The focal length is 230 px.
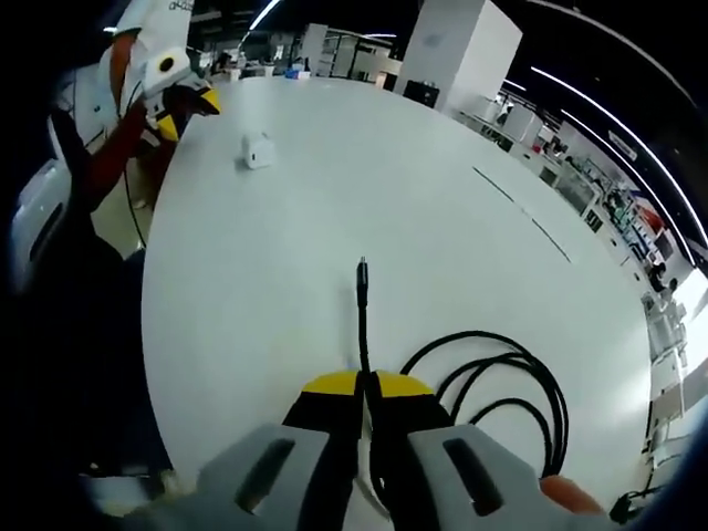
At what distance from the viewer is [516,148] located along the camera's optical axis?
5.911 feet

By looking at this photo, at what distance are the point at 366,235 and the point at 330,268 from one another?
0.180 ft

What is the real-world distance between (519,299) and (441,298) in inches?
4.17

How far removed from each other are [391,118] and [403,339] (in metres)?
0.660

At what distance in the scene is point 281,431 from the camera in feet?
0.179

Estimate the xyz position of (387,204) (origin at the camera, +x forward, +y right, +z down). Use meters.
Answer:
(0.260, 0.024, -0.075)

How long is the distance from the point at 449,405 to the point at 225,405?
13.9 cm

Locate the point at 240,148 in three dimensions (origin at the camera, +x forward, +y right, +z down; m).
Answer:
(0.284, -0.192, -0.184)

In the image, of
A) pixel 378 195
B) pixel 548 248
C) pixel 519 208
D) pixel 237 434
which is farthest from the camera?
pixel 519 208

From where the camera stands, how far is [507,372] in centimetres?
15.4

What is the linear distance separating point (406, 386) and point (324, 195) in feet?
0.689

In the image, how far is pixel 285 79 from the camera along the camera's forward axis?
105.6 centimetres

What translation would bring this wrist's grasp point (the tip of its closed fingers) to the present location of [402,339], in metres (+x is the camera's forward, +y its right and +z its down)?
(0.028, 0.013, -0.008)

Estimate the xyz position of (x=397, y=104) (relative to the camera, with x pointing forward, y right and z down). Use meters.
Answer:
(0.877, 0.142, -0.762)

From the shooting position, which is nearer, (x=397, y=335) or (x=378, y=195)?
(x=397, y=335)

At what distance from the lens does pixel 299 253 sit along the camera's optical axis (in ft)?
0.597

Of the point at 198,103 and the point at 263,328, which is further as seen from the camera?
the point at 198,103

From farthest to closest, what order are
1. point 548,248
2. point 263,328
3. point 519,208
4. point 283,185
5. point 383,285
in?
point 519,208 → point 548,248 → point 283,185 → point 383,285 → point 263,328

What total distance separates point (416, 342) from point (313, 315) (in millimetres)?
73

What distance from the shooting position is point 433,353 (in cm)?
15.3

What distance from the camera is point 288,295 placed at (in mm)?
155

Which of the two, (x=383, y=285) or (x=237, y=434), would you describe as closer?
(x=237, y=434)

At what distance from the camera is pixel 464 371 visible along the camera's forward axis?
146 millimetres

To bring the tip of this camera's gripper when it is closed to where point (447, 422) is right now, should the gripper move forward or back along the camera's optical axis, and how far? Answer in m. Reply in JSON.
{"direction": "back", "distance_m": 0.065}

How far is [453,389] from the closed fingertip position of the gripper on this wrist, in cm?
5.5

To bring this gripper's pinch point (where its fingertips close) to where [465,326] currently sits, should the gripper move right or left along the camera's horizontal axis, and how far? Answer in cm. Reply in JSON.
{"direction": "right", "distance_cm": 6.8}

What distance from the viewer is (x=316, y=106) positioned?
53.3 centimetres
